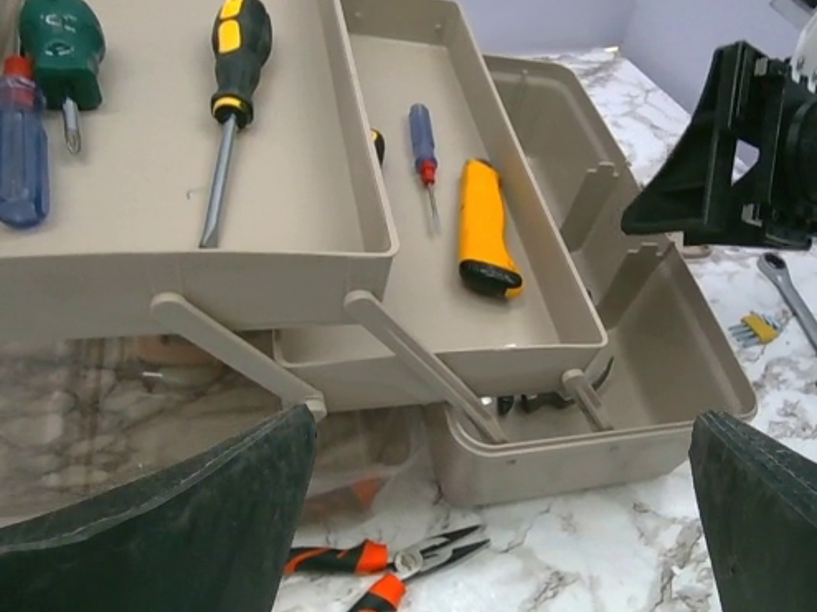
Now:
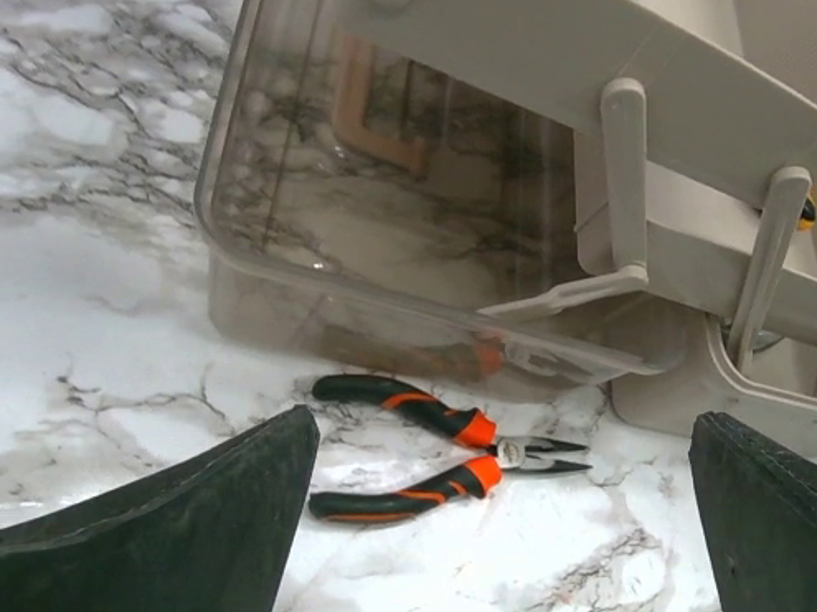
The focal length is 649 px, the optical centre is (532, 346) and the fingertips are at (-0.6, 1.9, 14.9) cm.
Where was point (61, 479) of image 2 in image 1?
out of view
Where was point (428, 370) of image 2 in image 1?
[321, 516]
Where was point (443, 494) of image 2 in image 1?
out of view
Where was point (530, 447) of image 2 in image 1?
[425, 550]
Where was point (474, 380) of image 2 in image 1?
[361, 511]
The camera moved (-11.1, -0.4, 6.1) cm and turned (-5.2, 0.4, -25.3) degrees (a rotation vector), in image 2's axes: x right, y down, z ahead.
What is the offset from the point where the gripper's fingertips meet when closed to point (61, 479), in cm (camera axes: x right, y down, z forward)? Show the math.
Same point in image 1: out of view, so can't triangulate
Estimated depth ≈ 25.4 cm
Right of the camera ≈ -18.7 cm
Down from the camera ≈ 5.3 cm
Offset = (right, down, depth) - fingertips = (-18.7, 5.3, 25.4) - (-0.6, 1.9, 14.9) = (-18.1, 3.4, 10.5) cm
Would closing now pinch that exact spot? no
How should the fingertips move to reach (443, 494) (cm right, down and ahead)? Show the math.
Same point in image 1: out of view, so can't triangulate
Estimated depth ≈ 31.7 cm
Right of the camera = (x - centre x) · depth / focal length = (443 - 532) · 31.7 / 649 = -4.3 cm
Down from the camera = (y - centre y) · depth / focal length = (494 - 346) · 31.7 / 649 = 7.2 cm
Offset = (right, down, depth) - fingertips = (-4.3, 7.2, 31.7) - (-0.6, 1.9, 14.9) = (-3.7, 5.3, 16.8) cm
Would closing now pinch that exact spot? no
